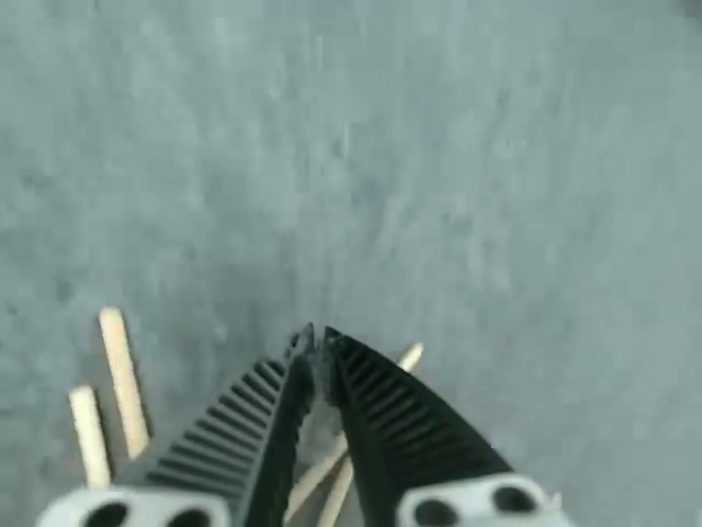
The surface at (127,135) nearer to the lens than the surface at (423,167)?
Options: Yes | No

Yes

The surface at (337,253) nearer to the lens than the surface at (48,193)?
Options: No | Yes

No

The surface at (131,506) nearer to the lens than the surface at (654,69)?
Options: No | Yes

Yes

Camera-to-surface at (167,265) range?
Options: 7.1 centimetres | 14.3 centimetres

14.3 centimetres

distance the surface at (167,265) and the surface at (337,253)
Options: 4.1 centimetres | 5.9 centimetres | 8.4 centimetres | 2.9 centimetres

5.9 centimetres

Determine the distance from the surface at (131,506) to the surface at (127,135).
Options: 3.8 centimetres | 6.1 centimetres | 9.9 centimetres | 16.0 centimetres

9.9 centimetres

